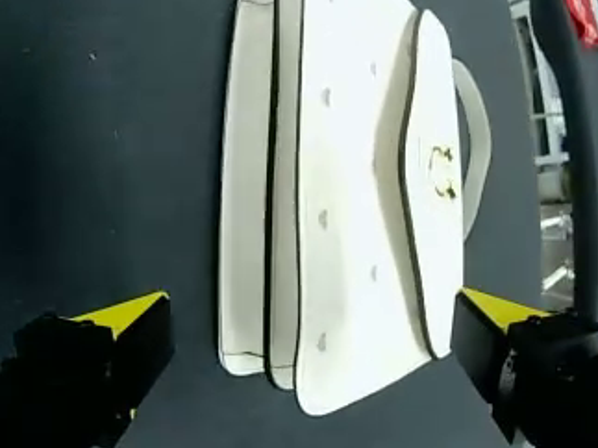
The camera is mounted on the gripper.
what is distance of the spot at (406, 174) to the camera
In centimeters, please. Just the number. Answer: 16.1
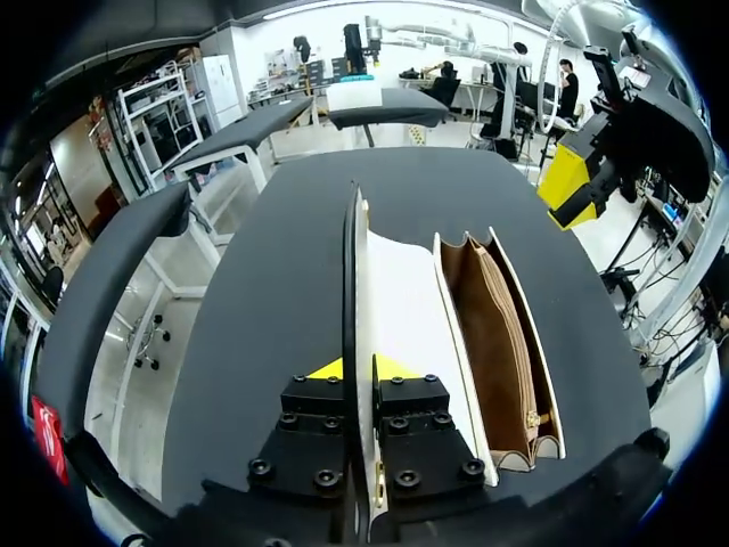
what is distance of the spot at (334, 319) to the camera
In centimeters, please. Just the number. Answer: 29.7
